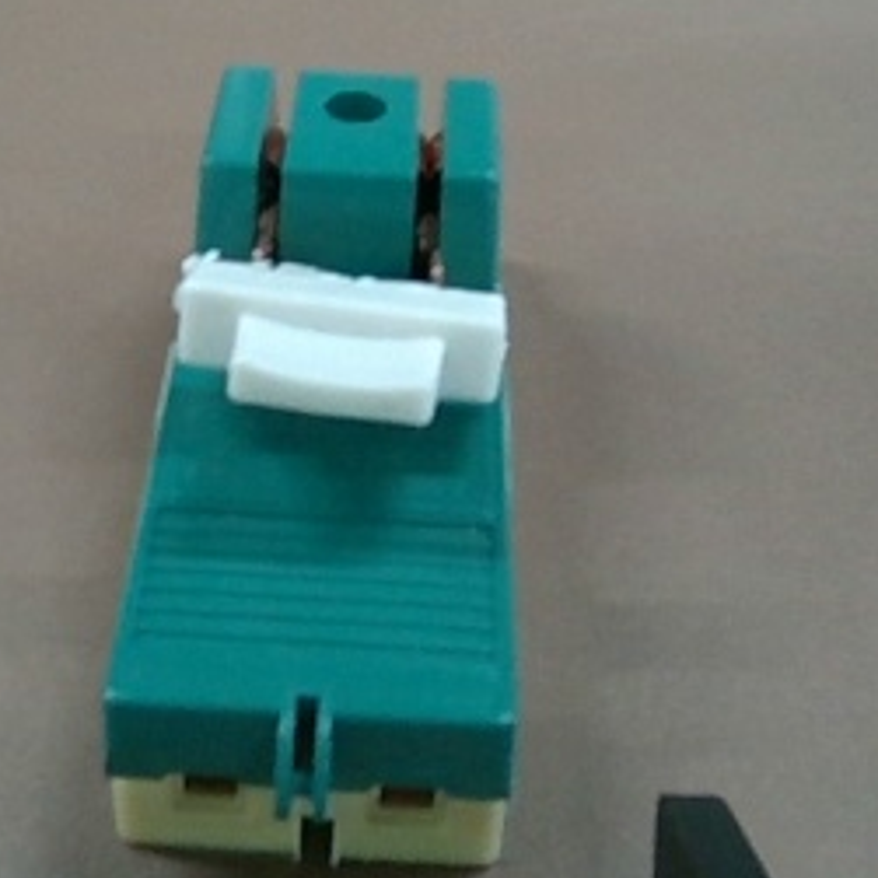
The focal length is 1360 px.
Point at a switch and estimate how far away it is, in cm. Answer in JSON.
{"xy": [323, 557], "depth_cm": 15.2}
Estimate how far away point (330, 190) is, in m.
0.18
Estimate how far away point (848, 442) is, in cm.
21.2
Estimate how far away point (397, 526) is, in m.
0.16
